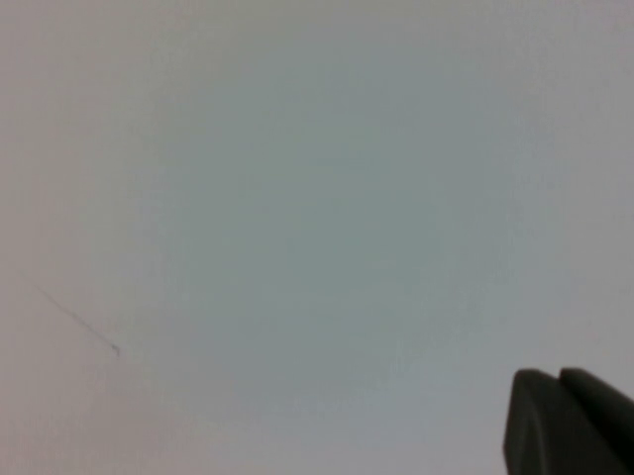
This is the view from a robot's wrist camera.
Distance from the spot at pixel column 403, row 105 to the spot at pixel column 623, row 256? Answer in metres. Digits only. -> 0.172
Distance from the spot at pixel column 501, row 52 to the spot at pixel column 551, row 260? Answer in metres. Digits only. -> 0.137
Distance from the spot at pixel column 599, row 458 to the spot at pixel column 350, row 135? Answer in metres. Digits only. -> 0.327
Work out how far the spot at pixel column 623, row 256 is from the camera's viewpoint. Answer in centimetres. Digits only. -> 39.1
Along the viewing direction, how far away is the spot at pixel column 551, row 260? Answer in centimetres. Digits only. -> 39.6
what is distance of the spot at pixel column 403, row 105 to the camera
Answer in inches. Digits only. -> 15.1
